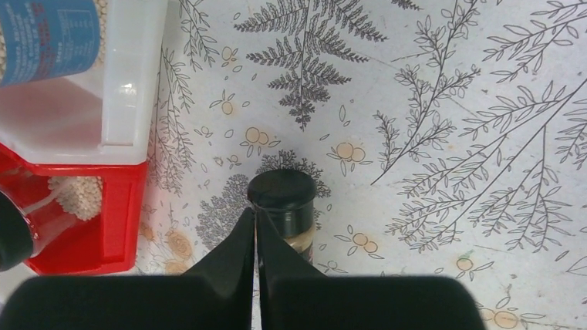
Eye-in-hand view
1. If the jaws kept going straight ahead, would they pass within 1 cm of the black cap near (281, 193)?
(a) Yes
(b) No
(b)
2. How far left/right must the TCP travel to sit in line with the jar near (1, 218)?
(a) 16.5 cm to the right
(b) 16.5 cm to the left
(b)
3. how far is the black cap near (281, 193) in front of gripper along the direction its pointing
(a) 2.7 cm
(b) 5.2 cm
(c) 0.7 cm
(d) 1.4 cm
(a)
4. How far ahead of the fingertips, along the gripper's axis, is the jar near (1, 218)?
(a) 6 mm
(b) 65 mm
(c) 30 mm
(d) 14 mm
(c)
